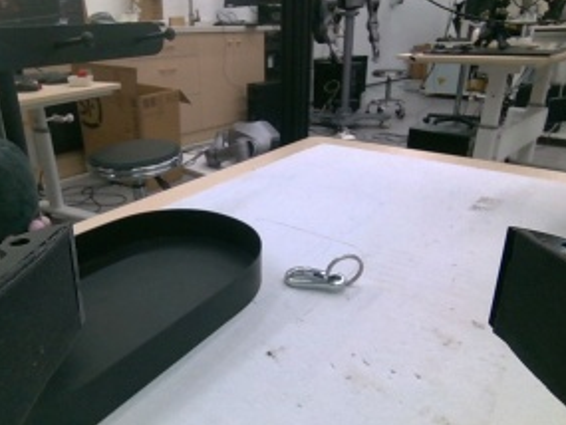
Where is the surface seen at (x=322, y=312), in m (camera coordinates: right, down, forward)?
(0.028, 0.073, 0.316)

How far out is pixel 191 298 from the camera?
326 mm

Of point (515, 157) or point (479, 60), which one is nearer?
point (479, 60)

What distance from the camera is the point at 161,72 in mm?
2864

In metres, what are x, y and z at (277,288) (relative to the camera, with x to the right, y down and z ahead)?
(-0.005, 0.061, 0.343)

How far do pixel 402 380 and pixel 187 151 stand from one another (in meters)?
2.913

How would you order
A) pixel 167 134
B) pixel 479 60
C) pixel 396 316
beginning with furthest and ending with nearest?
pixel 167 134 → pixel 479 60 → pixel 396 316

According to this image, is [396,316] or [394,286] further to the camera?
[394,286]

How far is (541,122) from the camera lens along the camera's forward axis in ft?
8.217

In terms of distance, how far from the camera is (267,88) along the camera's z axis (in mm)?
3306

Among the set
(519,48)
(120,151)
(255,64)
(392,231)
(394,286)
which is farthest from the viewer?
(255,64)

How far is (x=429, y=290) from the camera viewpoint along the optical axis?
1.131ft

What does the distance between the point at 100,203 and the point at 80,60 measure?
2.074 m

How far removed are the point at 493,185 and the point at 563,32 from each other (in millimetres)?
2075

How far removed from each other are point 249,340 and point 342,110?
3.631m

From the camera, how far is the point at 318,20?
3.556 m

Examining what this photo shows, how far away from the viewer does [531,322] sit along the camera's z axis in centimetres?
7.8

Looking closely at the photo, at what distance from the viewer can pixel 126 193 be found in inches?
92.06

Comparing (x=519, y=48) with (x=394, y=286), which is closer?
(x=394, y=286)

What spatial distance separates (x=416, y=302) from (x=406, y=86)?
16.945 ft

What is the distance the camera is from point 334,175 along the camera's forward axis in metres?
0.604

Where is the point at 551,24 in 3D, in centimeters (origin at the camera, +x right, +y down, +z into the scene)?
(128.8, -90.7, 221.0)

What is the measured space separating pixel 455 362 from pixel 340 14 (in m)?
3.705
